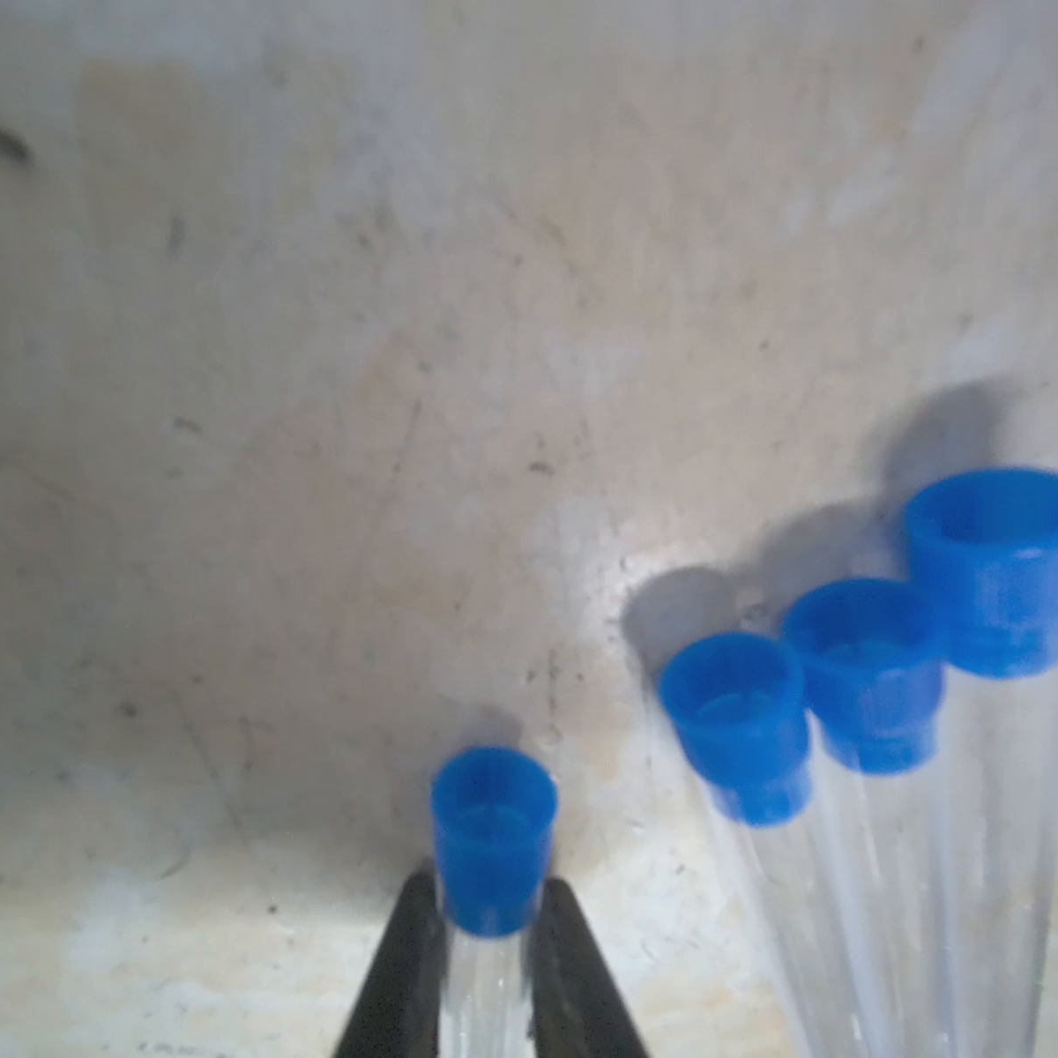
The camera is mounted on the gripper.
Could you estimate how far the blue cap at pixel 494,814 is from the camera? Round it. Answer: 0.08 meters
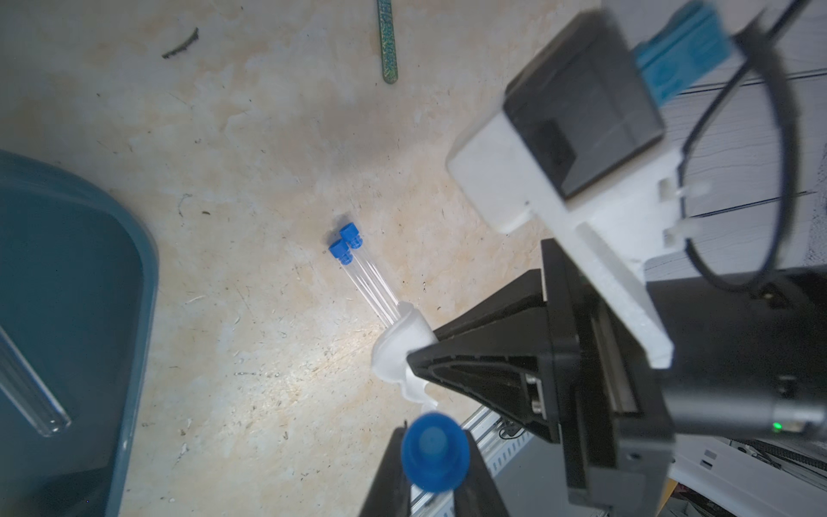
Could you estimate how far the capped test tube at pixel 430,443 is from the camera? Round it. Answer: 0.07 meters
